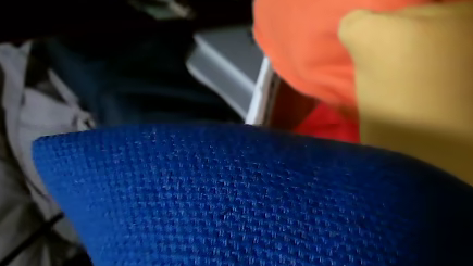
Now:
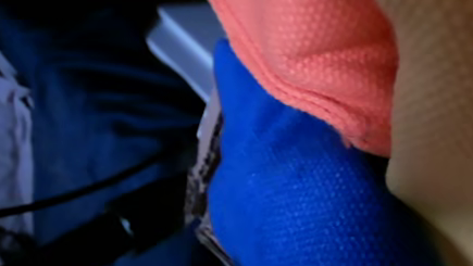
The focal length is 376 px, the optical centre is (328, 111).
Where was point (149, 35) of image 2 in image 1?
[188, 59]
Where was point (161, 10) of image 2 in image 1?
[197, 36]
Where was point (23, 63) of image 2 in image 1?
[85, 90]
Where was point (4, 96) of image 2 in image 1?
[69, 120]
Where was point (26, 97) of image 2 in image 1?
[88, 120]
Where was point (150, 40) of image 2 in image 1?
[189, 64]
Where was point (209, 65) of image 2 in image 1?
[242, 82]
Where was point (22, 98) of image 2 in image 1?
[84, 121]
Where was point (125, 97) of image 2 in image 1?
[172, 114]
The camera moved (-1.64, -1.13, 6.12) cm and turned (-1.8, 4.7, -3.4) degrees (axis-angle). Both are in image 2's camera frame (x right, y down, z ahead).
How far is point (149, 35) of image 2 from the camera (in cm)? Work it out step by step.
Match in image 1: (188, 59)
Lens distortion: small
Without the rotation = (188, 59) rotated by (1.8, -4.7, 3.4) degrees = (155, 35)
Shift in x = 155 - 149 = 6 px, too small to triangulate
Depth by eye ~ 66.6 cm
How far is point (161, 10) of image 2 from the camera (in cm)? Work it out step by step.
Match in image 1: (197, 36)
Lens distortion: small
Without the rotation = (197, 36) rotated by (1.8, -4.7, 3.4) degrees = (166, 12)
Shift in x = 166 - 161 = 5 px, too small to triangulate
Depth by eye ~ 67.7 cm
